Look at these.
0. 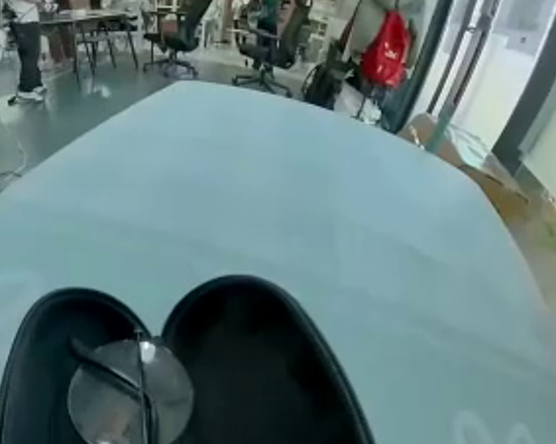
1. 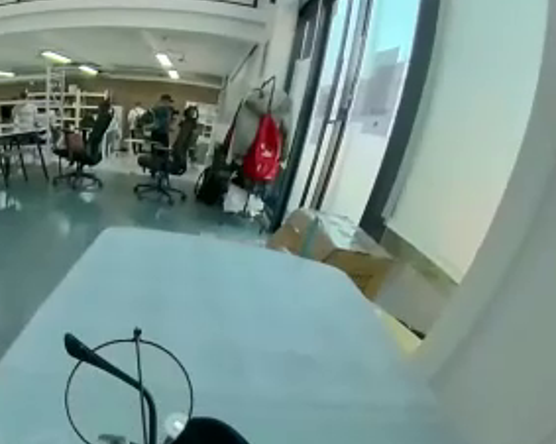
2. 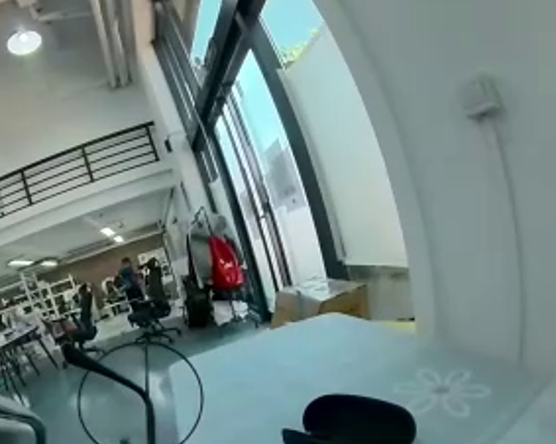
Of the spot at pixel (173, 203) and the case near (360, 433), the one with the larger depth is the spot at pixel (173, 203).
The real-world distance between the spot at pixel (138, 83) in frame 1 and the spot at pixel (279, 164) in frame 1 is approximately 2.68 m.
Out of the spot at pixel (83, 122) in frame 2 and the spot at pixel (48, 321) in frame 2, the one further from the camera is the spot at pixel (83, 122) in frame 2.
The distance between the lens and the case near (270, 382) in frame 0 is 0.12 m.
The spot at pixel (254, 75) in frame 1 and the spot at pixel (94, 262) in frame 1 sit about 4.01 m from each other.
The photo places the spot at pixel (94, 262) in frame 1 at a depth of 0.46 m.
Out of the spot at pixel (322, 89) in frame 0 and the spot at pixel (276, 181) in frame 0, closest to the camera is the spot at pixel (276, 181) in frame 0.
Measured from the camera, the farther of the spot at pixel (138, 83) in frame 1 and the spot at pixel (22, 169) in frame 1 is the spot at pixel (138, 83) in frame 1.
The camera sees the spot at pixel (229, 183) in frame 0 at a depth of 0.29 m.
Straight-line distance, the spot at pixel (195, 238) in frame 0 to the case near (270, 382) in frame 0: 0.13 m.
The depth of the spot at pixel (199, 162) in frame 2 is 4.36 m.
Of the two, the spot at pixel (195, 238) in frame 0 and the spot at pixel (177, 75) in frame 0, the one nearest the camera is the spot at pixel (195, 238) in frame 0.
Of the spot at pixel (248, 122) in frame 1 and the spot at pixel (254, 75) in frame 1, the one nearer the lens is the spot at pixel (248, 122) in frame 1.
